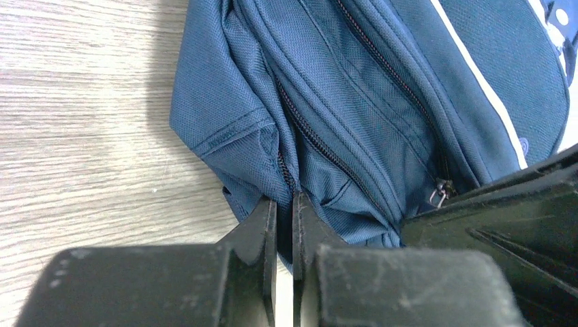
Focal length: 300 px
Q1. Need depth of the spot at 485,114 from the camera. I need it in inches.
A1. 6

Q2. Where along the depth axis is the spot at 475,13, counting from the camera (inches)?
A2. 7

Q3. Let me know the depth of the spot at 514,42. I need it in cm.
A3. 21

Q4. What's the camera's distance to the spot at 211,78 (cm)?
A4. 13

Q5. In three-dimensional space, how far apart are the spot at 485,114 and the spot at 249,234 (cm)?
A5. 15

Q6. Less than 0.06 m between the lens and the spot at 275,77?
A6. no

